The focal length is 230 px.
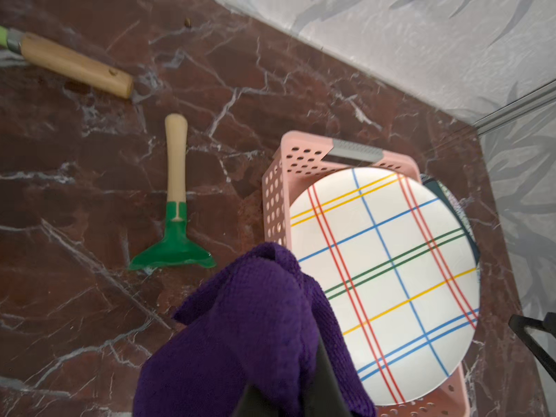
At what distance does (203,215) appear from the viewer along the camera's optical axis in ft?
0.86

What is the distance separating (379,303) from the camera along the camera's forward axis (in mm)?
269

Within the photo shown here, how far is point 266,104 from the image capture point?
1.093ft

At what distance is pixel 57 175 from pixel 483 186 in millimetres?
775

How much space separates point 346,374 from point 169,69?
1.092 ft

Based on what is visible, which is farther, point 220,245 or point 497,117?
point 497,117

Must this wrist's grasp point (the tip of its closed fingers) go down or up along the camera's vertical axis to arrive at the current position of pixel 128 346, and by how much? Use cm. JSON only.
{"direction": "down", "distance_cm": 6.2}

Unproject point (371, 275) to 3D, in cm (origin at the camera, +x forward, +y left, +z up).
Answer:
(27.5, -11.4, -7.6)

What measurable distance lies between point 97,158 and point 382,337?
349 mm

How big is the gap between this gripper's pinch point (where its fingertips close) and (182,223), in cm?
18.0

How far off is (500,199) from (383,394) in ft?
2.08

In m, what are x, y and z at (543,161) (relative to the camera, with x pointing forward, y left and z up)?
(0.525, -0.643, 0.107)

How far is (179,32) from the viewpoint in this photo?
1.000 ft

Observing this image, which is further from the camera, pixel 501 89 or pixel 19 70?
pixel 501 89

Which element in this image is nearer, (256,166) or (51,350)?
(51,350)

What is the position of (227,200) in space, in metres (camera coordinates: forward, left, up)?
(0.276, 0.058, 0.008)

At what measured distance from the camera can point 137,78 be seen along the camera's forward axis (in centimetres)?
26.9

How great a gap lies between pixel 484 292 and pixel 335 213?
405 mm

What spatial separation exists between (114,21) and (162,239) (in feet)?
0.79

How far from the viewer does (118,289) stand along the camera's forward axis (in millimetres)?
217

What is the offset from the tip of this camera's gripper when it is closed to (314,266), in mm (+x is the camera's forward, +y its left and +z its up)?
(183, -39, -15)

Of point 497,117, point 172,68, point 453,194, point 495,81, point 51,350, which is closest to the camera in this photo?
point 51,350

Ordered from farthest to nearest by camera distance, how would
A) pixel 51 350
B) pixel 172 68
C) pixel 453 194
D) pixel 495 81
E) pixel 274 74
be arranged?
pixel 495 81, pixel 453 194, pixel 274 74, pixel 172 68, pixel 51 350

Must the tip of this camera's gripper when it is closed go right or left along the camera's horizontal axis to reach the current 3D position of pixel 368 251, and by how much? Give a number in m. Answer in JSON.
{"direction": "right", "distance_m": 0.106}

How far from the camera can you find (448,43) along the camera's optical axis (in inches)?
17.07

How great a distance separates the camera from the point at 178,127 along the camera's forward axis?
248 mm

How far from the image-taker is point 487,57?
459 millimetres
